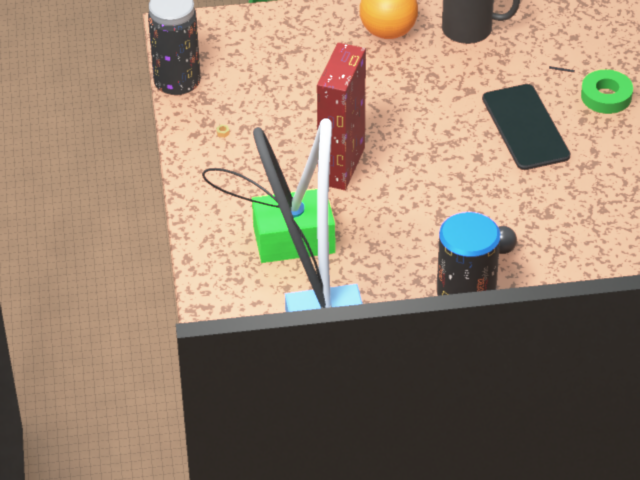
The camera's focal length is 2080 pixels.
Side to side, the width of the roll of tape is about 0.07 m.
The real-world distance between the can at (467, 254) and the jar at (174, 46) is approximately 0.55 m.
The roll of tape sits 2.80 m from the camera.
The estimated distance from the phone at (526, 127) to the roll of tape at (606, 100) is 0.12 m.
